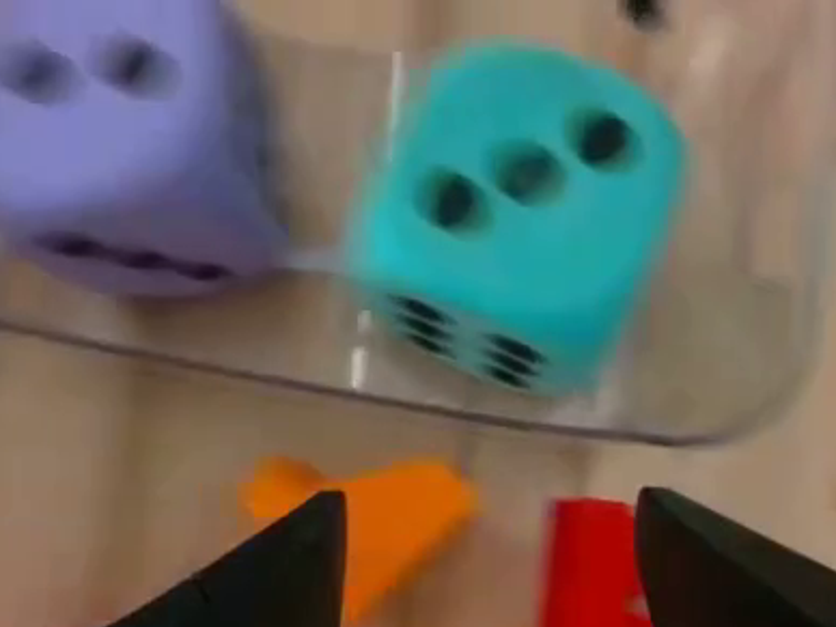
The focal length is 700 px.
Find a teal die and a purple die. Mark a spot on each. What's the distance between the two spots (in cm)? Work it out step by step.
Teal die: at (516, 216), depth ≈ 18.0 cm
Purple die: at (108, 89), depth ≈ 19.1 cm
Difference in the image plane ≈ 11.7 cm
Depth difference = 19.1 − 18.0 = 1.1 cm
Total distance = √(difference in the image plane² + depth difference²) = √(11.7² + 1.1²) = 11.8 cm
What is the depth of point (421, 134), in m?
0.19
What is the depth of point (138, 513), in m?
0.26
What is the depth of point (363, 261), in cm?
18.9
